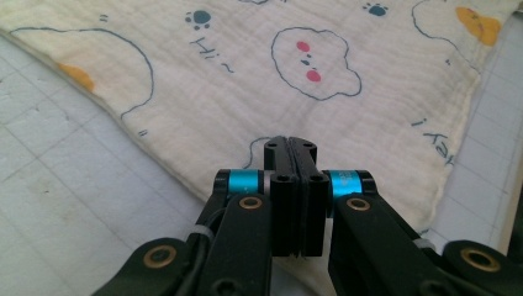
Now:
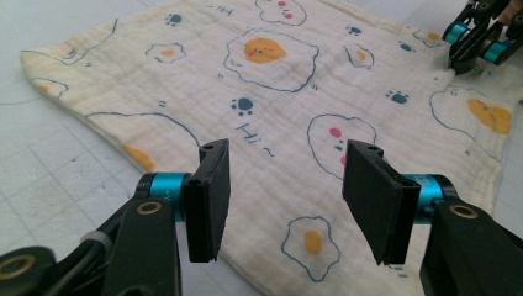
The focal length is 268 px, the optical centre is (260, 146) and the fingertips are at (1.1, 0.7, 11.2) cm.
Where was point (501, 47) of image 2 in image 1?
out of view
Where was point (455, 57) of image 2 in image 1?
out of view
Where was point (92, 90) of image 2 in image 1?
[18, 4]
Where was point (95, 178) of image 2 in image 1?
[27, 99]
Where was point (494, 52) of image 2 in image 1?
out of view
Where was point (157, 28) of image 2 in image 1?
out of view
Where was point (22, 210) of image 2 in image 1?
out of view
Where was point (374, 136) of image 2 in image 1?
[346, 50]
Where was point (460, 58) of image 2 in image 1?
out of view
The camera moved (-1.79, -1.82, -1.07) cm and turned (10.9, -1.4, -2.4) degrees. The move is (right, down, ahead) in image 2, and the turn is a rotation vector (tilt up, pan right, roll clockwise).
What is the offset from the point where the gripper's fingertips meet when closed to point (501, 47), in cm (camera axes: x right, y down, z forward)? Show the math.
In image 1: out of view, so can't triangulate
Depth: about 20.9 cm
Right of the camera: about 19.0 cm
Down from the camera: about -7.8 cm
From the fingertips = (right, down, depth) - fingertips = (19.0, -7.8, 20.9) - (1.1, 0.7, 11.2) = (17.9, -8.5, 9.7) cm
Between the fingers? no
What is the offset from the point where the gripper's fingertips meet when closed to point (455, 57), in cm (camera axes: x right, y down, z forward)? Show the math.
In image 1: out of view, so can't triangulate
Depth: about 22.3 cm
Right of the camera: about 16.5 cm
Down from the camera: about -7.6 cm
From the fingertips = (right, down, depth) - fingertips = (16.5, -7.6, 22.3) - (1.1, 0.7, 11.2) = (15.4, -8.3, 11.1) cm
Between the fingers? no
